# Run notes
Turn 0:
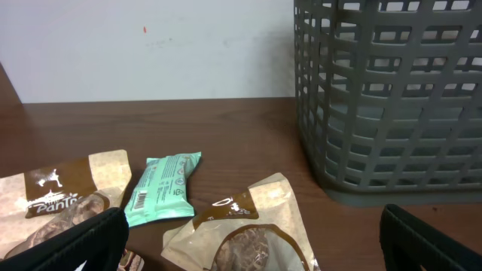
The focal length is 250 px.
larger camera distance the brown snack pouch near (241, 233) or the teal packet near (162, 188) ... teal packet
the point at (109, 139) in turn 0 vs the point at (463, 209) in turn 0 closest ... point at (463, 209) in turn 0
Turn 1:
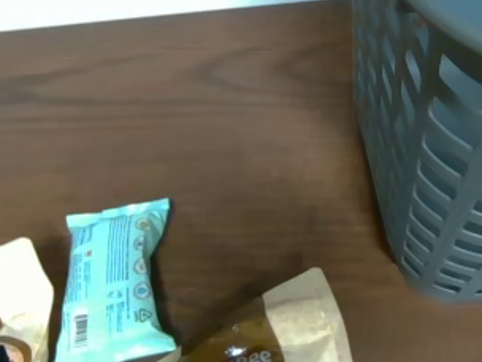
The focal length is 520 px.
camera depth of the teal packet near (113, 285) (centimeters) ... 37.0
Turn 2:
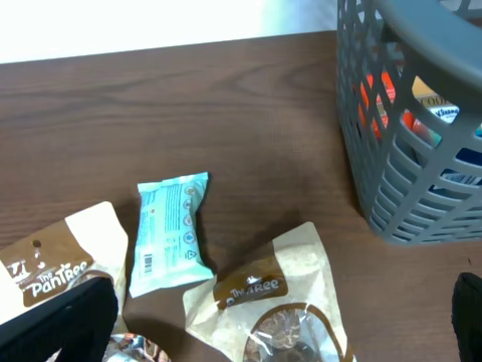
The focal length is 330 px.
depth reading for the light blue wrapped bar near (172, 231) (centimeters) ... 34.7
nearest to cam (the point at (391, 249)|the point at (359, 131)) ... point at (359, 131)
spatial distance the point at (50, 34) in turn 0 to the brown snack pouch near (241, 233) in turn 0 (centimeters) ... 62.2
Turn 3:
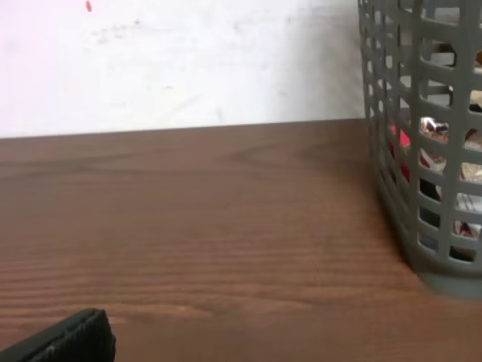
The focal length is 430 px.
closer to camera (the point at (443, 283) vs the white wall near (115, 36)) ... point at (443, 283)
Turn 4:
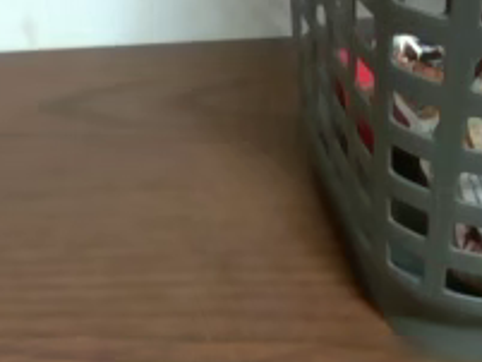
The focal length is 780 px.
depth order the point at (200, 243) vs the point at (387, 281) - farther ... point at (200, 243)
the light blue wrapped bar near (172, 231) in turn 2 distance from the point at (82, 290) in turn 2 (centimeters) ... 26.2
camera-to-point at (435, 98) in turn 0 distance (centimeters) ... 20.7
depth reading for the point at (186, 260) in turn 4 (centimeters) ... 39.5
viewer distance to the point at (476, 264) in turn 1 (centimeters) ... 28.5
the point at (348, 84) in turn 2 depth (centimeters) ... 29.1
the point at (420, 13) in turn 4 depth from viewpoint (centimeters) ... 23.5
